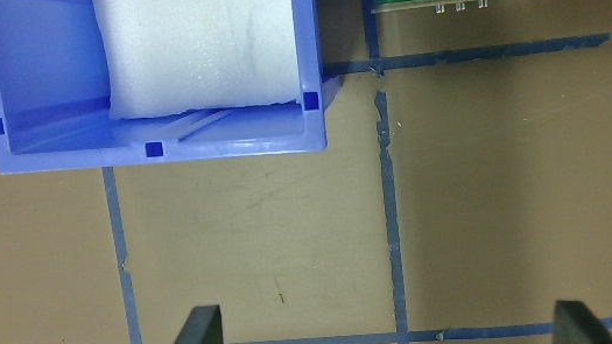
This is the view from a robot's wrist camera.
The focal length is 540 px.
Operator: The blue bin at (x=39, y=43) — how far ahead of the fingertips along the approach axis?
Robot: 20.5 cm
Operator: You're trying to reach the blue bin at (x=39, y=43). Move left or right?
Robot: left
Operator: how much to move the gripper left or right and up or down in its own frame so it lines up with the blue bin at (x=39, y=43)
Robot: left: 21.3 cm and up: 8.6 cm
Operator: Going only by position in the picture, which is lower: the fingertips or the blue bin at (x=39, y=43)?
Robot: the fingertips
